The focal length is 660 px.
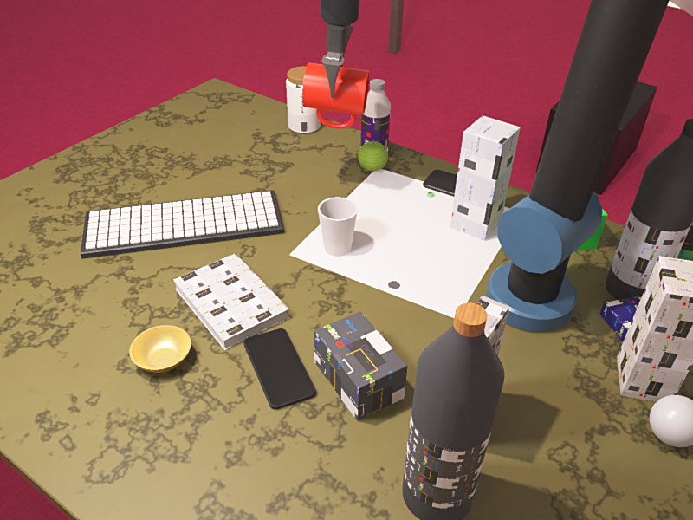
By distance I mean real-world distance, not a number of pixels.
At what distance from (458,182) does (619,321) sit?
0.359 m

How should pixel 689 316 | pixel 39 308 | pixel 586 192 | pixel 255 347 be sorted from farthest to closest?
pixel 39 308, pixel 255 347, pixel 586 192, pixel 689 316

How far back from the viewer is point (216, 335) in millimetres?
1004

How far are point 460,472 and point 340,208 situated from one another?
1.874 feet

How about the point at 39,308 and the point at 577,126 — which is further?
the point at 39,308

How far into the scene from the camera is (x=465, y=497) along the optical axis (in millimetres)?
753

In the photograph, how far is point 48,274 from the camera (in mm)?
1121

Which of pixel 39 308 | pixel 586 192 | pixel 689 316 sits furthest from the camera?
pixel 39 308

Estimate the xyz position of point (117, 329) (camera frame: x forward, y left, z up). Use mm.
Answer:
(1023, 357, -109)

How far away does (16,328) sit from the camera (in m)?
1.021

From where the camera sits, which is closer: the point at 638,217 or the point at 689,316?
the point at 689,316

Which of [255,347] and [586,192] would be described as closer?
[586,192]

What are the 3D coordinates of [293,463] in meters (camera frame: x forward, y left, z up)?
(0.846, 0.069, -0.262)

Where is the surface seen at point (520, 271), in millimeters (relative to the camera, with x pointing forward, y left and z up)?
(1011, -268, -18)

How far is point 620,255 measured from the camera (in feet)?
3.468

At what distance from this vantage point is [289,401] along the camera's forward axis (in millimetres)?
911

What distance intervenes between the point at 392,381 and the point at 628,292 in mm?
451

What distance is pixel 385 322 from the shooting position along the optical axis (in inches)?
41.04

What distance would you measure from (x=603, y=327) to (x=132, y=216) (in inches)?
33.37

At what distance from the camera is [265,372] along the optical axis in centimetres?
95.1

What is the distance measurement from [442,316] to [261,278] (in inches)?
12.29

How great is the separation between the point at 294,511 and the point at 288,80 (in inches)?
37.62

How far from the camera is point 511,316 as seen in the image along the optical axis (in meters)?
1.027
